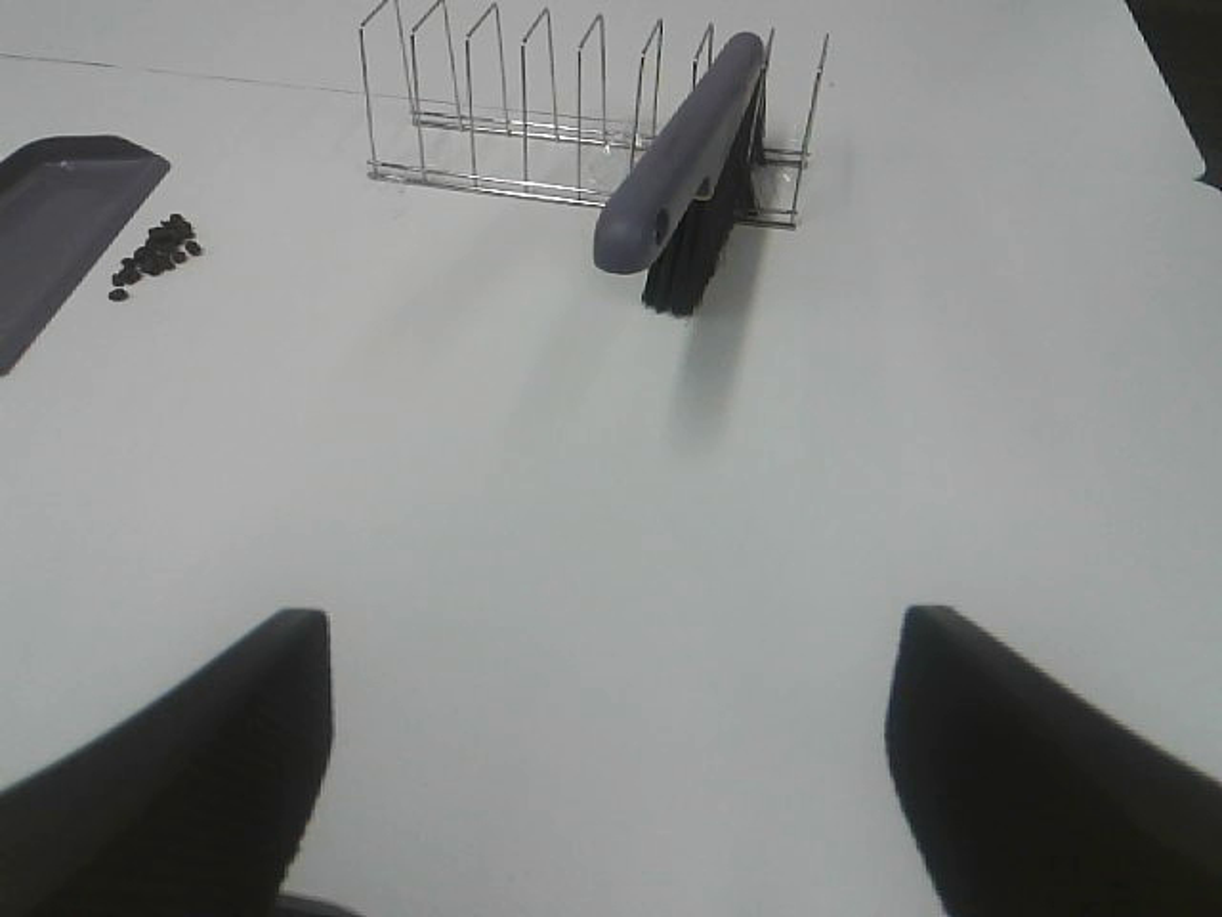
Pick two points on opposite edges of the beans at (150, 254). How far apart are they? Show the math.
Actual span ≈ 6.0 cm
Opposite edges: (111, 278), (193, 230)
Span in the image = √((193 − 111)² + (278 − 230)²) = 95 px
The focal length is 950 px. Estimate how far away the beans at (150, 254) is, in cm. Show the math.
Depth = focal length × actual span / span in the image = 950 × 6.0 / 95 = 60.0 cm
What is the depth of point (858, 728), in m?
0.389
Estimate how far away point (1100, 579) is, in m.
0.446
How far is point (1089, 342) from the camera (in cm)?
56.8
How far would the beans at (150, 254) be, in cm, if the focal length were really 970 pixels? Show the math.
Depth = focal length × actual span / span in the image = 970 × 6.0 / 95 = 61.3 cm
